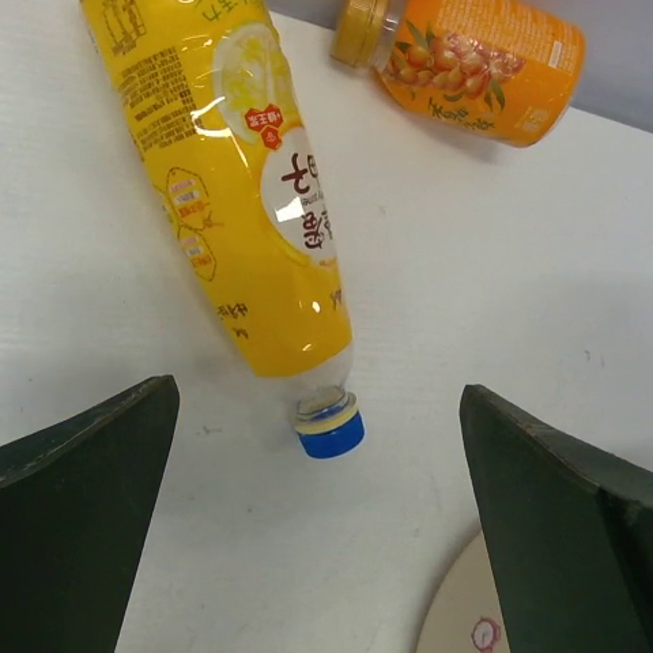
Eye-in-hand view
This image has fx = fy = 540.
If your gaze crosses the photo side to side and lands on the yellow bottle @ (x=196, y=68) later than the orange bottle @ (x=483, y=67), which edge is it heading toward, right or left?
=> left
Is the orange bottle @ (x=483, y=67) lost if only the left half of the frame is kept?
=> yes
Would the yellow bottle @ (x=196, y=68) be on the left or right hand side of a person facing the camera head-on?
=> right
